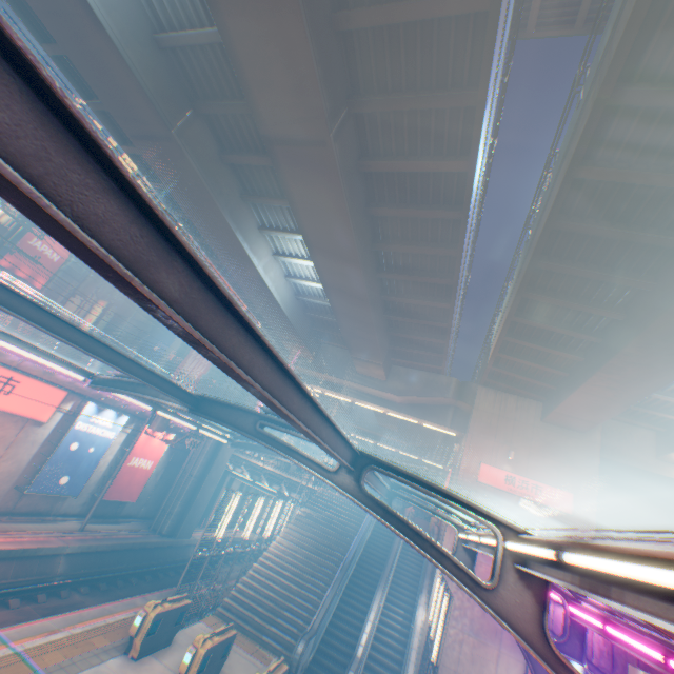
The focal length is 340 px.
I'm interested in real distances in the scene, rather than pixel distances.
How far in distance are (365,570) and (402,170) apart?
19.5 metres

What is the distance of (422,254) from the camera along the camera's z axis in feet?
44.3

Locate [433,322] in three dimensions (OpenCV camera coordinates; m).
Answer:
(4.86, -0.72, 16.98)

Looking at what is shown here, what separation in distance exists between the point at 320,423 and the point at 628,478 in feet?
74.2

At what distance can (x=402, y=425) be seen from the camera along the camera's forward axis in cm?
3462

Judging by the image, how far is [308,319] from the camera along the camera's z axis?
22.0m

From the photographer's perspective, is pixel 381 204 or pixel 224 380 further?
pixel 224 380

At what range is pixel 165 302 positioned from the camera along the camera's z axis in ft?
5.32

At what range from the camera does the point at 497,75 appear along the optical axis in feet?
27.9

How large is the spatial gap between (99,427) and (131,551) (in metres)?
7.27

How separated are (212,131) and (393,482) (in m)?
79.3

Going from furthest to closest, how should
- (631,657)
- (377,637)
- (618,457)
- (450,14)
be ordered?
(618,457)
(377,637)
(631,657)
(450,14)

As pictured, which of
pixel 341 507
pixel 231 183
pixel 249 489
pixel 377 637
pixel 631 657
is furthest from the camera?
pixel 249 489

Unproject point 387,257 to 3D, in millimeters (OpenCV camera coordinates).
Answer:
(2121, -3371, 14289)

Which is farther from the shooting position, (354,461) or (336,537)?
(336,537)

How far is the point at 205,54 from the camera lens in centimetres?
953

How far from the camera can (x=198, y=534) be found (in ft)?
81.1

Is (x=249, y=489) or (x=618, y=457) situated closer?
(x=618, y=457)

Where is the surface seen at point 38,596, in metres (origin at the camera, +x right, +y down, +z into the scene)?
(-11.36, 9.88, 12.83)

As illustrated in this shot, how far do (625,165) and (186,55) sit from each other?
1215 cm

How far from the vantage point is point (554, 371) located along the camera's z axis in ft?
53.8

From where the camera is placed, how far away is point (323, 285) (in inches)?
589

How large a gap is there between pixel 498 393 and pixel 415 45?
17.9 m
